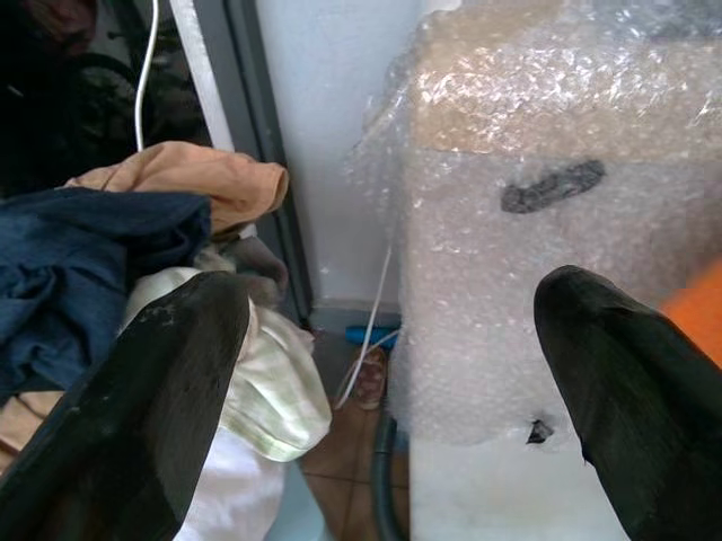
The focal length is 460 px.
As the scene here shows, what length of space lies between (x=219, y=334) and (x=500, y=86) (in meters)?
0.194

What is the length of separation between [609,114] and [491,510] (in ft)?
1.474

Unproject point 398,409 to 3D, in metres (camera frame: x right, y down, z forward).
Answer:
(0.033, 0.131, 0.428)

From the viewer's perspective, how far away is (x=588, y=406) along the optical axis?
0.081 metres

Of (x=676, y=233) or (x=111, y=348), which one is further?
(x=676, y=233)

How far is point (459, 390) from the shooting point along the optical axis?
1.151ft

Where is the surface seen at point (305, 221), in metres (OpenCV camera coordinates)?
(-0.111, -0.094, 0.874)

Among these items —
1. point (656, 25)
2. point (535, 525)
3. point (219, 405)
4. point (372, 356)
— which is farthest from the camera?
point (372, 356)

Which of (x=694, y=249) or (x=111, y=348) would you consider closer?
(x=111, y=348)

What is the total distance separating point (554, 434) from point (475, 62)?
0.923ft

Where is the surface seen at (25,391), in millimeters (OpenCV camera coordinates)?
(-171, 61, 229)

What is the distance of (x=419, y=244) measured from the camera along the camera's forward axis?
0.968 ft

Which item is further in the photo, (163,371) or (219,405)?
(219,405)

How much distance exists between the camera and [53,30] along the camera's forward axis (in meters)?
0.921

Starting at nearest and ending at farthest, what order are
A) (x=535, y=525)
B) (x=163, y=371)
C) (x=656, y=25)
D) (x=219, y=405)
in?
(x=163, y=371), (x=219, y=405), (x=656, y=25), (x=535, y=525)

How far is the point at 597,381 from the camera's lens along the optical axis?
0.077 metres

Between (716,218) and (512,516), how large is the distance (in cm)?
41.0

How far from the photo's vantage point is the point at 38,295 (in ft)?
0.704

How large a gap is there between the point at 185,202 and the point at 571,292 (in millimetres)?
273

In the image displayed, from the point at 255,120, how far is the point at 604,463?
29.47 inches

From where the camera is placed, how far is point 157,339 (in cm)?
6.8

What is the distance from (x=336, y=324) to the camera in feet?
3.143

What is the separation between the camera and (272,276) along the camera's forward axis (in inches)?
15.53
